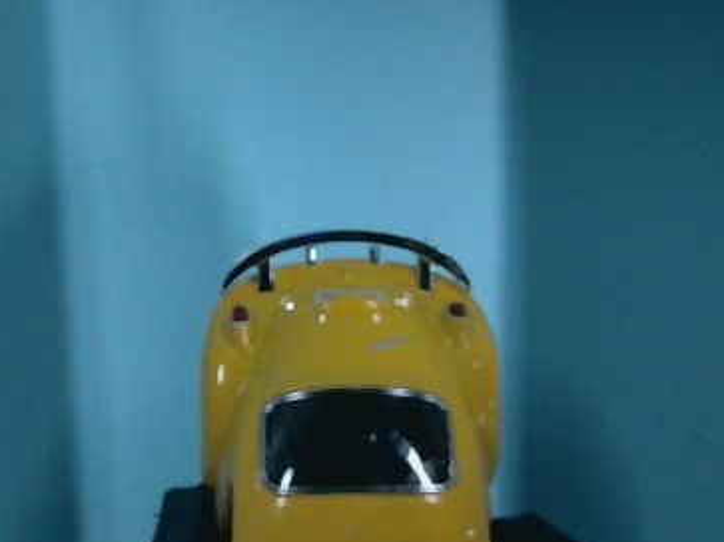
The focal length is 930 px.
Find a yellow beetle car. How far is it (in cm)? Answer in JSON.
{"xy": [350, 365], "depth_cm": 13.8}
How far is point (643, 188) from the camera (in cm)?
21.3
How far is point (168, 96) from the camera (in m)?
0.20
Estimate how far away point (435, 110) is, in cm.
20.7
